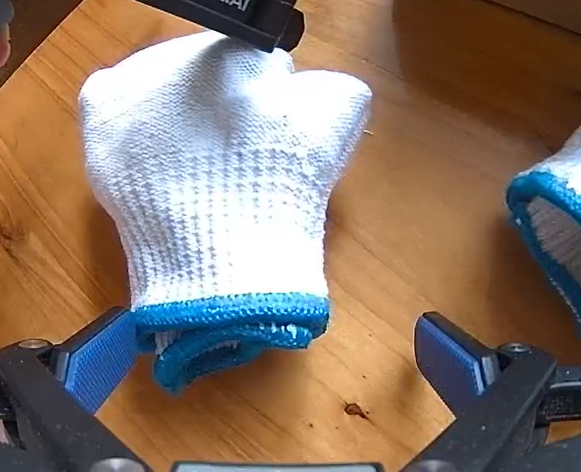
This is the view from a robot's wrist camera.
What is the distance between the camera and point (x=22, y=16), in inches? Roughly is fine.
Approximately 44 inches.
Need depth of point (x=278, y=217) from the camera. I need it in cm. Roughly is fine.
The depth is 13 centimeters.
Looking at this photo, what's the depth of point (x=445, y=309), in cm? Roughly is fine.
17 centimeters, roughly.
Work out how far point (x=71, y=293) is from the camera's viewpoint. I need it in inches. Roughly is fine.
It's about 8 inches away.
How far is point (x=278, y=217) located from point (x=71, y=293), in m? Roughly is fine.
It comes to 0.11 meters.
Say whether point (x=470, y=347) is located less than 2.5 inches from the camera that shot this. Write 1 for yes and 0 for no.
0
